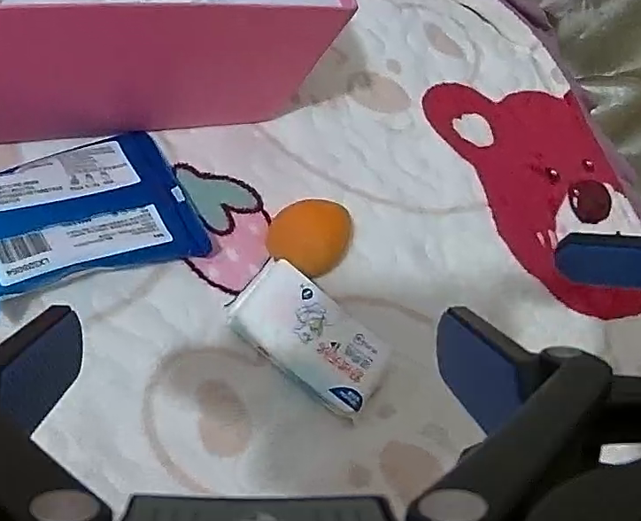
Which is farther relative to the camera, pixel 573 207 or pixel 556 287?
pixel 573 207

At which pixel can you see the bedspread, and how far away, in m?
[336, 112], 0.415 m

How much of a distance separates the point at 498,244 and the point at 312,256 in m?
0.150

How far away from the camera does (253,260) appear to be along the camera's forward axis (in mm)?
347

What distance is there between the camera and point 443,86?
0.473 metres

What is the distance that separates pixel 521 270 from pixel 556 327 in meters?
0.045

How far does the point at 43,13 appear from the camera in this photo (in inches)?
8.78

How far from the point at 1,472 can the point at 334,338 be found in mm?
265

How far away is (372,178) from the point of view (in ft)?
1.325

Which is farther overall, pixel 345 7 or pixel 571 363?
pixel 345 7

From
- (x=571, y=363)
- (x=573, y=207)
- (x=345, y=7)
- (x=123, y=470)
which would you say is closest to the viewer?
(x=571, y=363)

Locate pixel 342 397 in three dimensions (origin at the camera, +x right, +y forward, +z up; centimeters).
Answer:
(1.1, 31.6, -6.6)

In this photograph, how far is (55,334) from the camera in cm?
12.2

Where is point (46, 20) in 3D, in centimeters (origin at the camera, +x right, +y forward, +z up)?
(-10.6, 22.8, 9.1)

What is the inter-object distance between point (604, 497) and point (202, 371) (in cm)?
25.9

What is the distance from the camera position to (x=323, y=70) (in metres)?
0.424

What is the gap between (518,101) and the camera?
1.653 feet

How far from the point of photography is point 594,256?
0.199m
